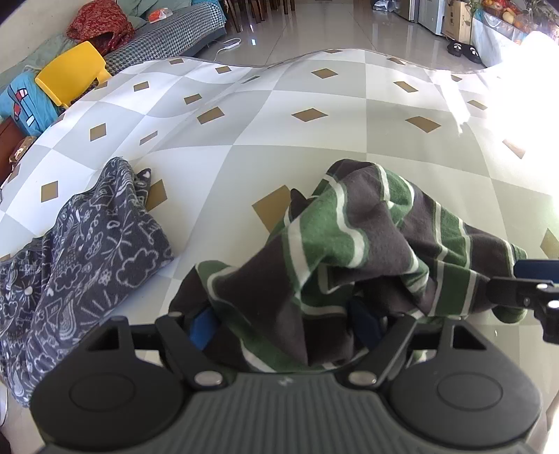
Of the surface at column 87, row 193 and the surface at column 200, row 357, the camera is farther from the surface at column 87, row 193.
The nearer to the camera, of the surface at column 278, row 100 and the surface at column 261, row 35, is the surface at column 278, row 100.
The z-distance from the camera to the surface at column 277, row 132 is 337 millimeters.
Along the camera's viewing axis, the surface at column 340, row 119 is 344 millimeters out.
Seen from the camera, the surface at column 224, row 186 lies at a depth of 292 millimeters.
